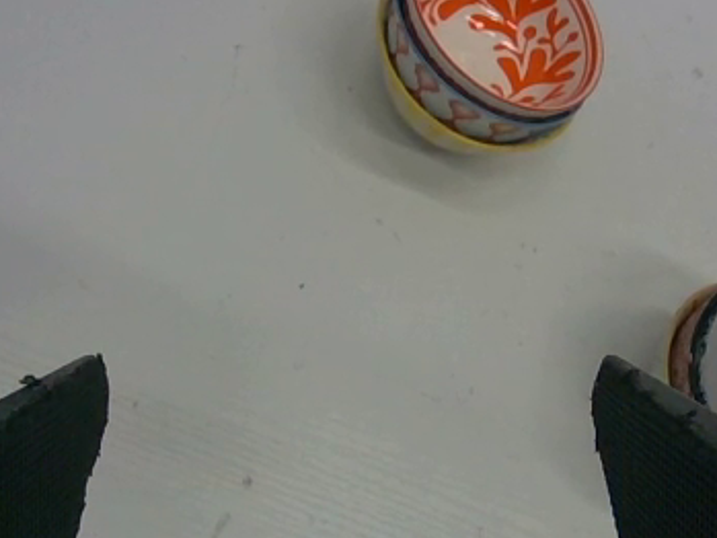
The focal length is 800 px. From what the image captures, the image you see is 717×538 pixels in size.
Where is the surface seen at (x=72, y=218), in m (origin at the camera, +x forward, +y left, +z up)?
(0.386, 0.136, 0.024)

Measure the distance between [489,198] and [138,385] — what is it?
22.2cm

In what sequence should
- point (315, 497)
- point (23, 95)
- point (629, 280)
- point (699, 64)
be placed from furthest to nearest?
point (699, 64)
point (629, 280)
point (23, 95)
point (315, 497)

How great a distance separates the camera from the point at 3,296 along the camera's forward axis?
0.36 metres

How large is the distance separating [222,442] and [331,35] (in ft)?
0.79

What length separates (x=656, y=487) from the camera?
0.11 meters

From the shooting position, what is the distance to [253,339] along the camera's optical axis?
0.39 m

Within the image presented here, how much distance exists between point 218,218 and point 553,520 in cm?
23.0

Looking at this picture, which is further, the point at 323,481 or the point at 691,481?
the point at 323,481

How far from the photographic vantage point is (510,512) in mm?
399

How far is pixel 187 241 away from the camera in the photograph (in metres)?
0.40

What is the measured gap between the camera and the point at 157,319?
381mm

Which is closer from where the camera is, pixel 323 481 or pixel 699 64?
pixel 323 481

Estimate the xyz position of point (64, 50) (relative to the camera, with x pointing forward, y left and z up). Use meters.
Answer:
(0.416, 0.151, 0.112)

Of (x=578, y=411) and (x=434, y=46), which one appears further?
(x=578, y=411)

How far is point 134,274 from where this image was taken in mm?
385

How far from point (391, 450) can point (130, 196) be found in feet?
0.59

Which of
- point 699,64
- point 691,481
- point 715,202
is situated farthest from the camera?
point 699,64

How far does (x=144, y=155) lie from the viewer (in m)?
0.41

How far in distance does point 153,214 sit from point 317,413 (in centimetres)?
12.7

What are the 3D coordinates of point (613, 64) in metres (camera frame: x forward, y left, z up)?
(0.532, -0.171, 0.137)

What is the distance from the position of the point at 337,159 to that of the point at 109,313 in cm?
14.8

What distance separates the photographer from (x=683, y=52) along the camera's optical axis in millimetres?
558
